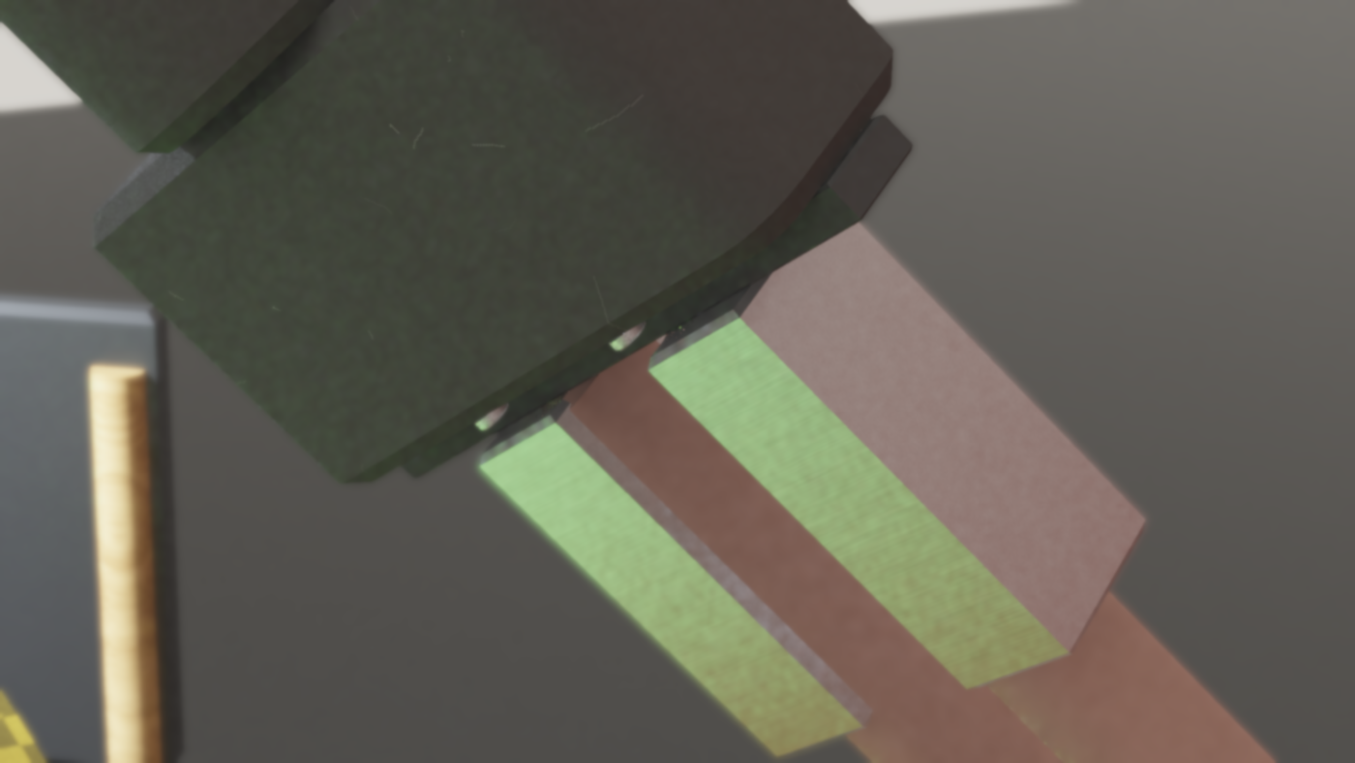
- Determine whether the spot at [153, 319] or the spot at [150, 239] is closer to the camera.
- the spot at [150, 239]
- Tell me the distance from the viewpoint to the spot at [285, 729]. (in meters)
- 2.97m
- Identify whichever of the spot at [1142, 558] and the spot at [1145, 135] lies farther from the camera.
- the spot at [1145, 135]
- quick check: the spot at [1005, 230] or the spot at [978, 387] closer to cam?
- the spot at [978, 387]
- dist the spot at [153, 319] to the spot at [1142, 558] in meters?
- 2.02m
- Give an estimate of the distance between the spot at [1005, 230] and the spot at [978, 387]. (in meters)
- 4.17m
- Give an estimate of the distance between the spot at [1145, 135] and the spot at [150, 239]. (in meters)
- 4.71m
